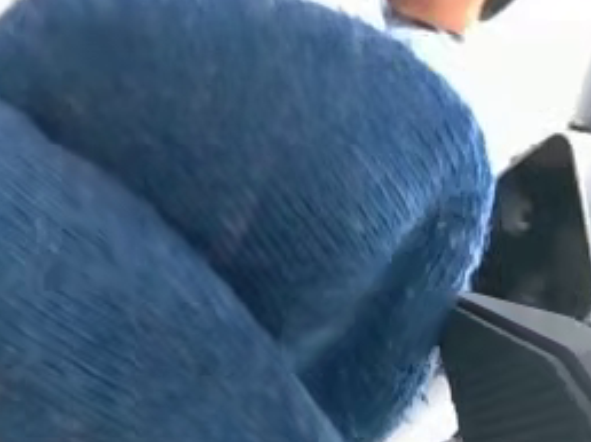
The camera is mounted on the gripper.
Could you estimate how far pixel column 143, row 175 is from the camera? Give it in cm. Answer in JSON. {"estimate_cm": 10.1}
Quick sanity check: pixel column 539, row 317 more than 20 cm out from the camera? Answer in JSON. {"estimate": false}
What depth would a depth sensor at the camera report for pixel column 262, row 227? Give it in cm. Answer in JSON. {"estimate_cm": 9.8}
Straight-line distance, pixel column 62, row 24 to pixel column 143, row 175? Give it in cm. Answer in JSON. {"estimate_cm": 2.2}
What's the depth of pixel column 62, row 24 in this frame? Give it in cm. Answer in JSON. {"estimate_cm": 10.5}
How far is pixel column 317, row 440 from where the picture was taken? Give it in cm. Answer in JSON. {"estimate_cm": 9.6}
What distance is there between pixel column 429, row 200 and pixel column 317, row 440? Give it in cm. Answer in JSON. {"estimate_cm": 2.8}
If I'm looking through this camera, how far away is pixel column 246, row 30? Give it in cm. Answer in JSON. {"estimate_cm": 10.2}
